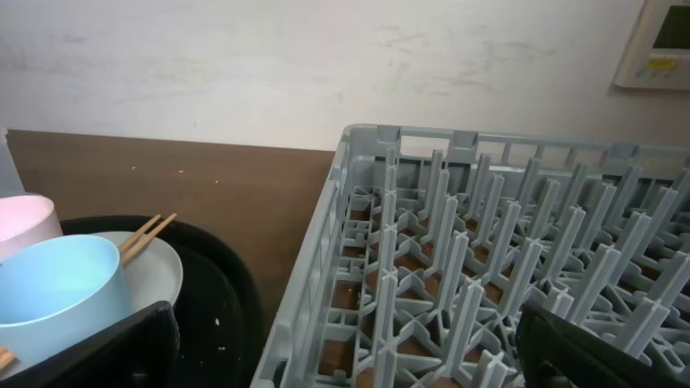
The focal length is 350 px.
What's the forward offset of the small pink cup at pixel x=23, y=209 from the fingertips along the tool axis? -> 0.185 metres
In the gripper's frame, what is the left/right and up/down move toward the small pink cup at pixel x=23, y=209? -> 0.269 metres left / 0.062 metres down
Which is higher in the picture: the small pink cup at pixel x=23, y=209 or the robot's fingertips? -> the small pink cup at pixel x=23, y=209
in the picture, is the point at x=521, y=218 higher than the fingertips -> yes
